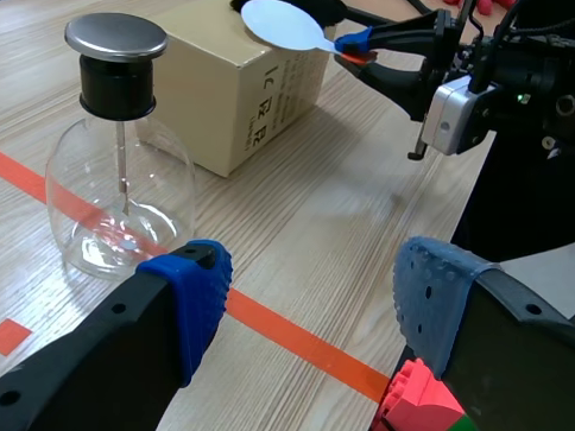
1. From the camera, how far is point (133, 170)? Roughly is fine.
27 centimetres
2. From the camera, how far is point (93, 196)? Roughly is fine.
27 centimetres
3. From the camera, how far is point (191, 204)? Roughly is fine.
31 centimetres
4. From the camera, how far is point (141, 202)? Roughly is fine.
28 centimetres
5. From the camera, how far is point (557, 423)? Roughly is fine.
8 centimetres
6. From the camera, how far is point (391, 310)? Roughly is fine.
33 centimetres
7. Next, the distance between point (133, 170) and point (141, 202). Roughly is fine.
2 centimetres
